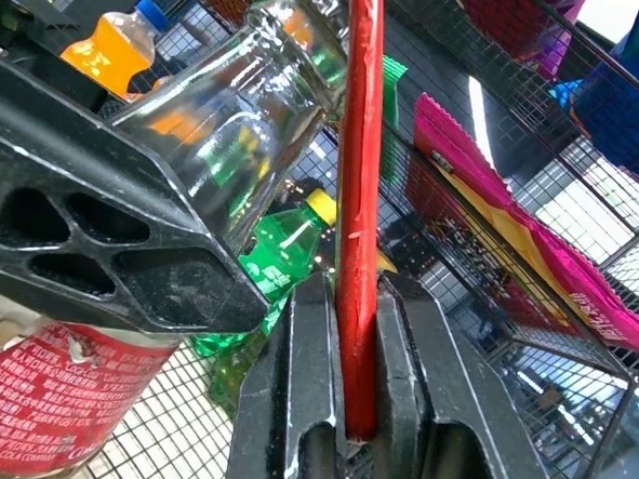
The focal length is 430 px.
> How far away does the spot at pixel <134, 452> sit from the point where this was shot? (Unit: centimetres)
The depth of the spot at pixel <134, 452> is 18.8 centimetres.
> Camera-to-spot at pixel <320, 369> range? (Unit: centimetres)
The spot at pixel <320, 369> sits 6.5 centimetres from the camera.
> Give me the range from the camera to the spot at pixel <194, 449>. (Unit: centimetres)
The spot at pixel <194, 449> sits 22.5 centimetres from the camera.
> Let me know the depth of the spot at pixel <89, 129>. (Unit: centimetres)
Looking through the camera, the spot at pixel <89, 129> is about 6.2 centimetres away.
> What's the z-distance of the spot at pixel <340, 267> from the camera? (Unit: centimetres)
The camera is separated from the spot at pixel <340, 267> by 7.5 centimetres.
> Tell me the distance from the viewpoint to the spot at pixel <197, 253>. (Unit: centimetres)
The spot at pixel <197, 253> appears at a camera distance of 7.5 centimetres.
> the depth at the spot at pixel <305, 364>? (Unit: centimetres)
The depth of the spot at pixel <305, 364> is 6.5 centimetres.
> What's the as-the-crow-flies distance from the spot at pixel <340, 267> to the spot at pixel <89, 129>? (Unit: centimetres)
A straight line from the spot at pixel <340, 267> to the spot at pixel <89, 129> would be 4.5 centimetres long.
